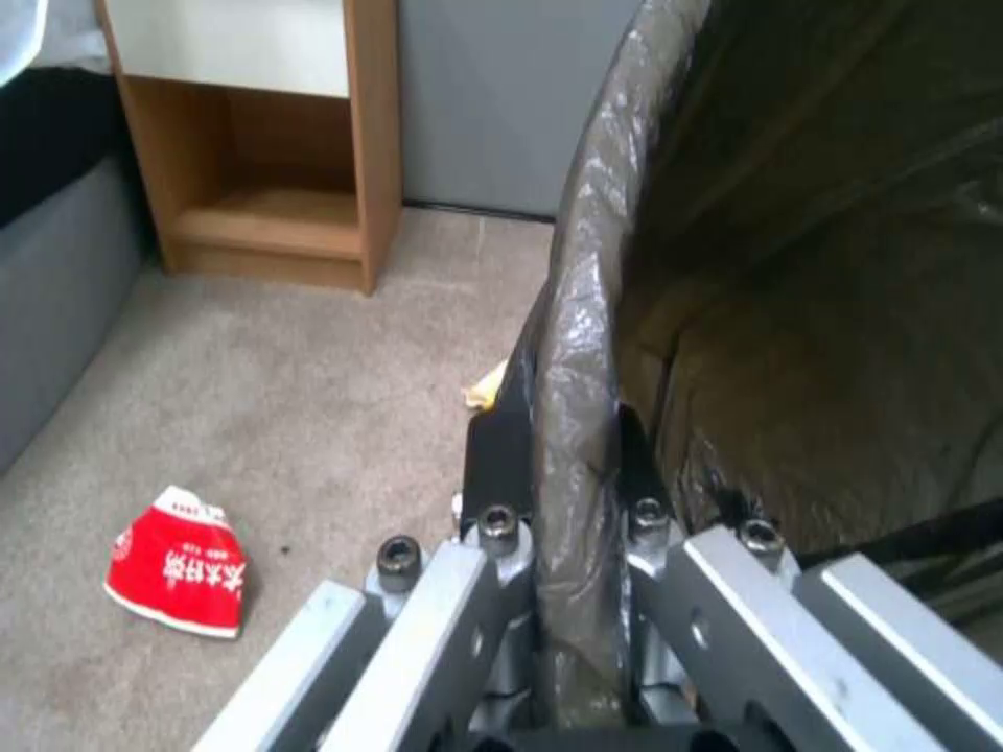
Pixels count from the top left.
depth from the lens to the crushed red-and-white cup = 21.8 in.
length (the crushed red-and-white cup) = 6.0 in.
